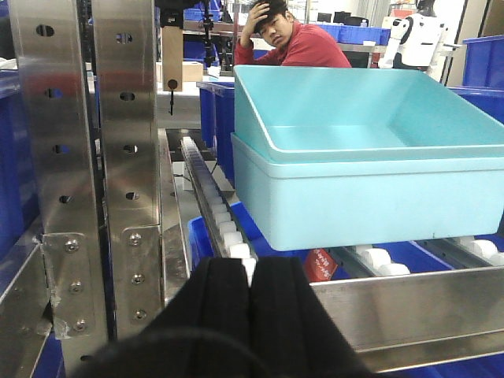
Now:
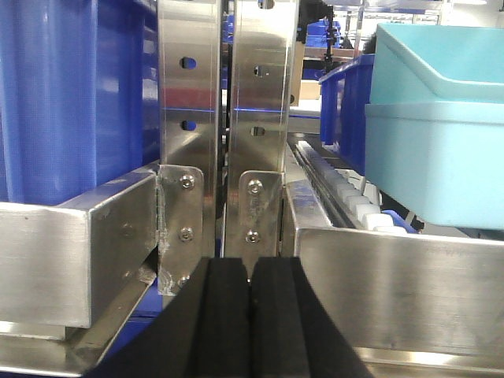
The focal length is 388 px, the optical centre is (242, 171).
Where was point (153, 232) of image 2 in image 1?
[44, 291]
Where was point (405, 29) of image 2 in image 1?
[255, 72]
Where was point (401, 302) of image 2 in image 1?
hidden
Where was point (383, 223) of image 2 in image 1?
[241, 254]
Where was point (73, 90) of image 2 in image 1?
out of view
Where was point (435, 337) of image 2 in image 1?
hidden
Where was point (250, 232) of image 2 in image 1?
[135, 275]
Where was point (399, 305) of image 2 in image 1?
hidden
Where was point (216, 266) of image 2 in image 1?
on the gripper
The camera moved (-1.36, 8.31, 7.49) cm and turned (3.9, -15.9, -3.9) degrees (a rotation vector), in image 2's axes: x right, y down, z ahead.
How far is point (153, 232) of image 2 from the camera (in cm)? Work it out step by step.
Match in image 1: (44, 291)
Lens distortion: small
Corrected for the turn = (44, 291) rotated by (-3.9, 15.9, 3.9) degrees = (155, 298)
Shift in y = 298 − 232 = 66 px
Pixels from centre = 298 − 171 = 127 px
Depth = (focal length × move down − pixels from centre × move ahead) ÷ shift = (388 × 8.31 − 127 × 7.49) ÷ 66 = (3224.28 − 951.23) ÷ 66 = 2273.05 ÷ 66 = 34.4 cm
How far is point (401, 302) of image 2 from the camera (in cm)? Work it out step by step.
Match in image 1: hidden, so can't triangulate
Estimated depth ≈ 22.8 cm
